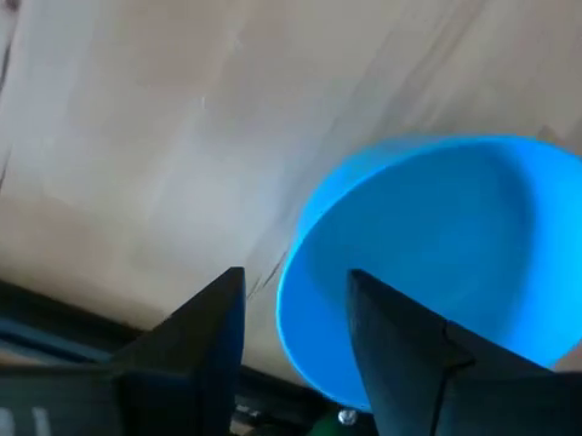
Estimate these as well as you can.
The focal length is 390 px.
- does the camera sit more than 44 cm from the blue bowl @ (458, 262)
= no
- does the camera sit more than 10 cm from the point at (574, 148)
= yes
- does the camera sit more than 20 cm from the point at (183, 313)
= no
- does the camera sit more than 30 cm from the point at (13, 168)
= no
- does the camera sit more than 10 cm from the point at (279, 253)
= yes
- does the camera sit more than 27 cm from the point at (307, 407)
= no
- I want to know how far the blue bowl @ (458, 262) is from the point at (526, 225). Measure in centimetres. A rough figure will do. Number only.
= 3
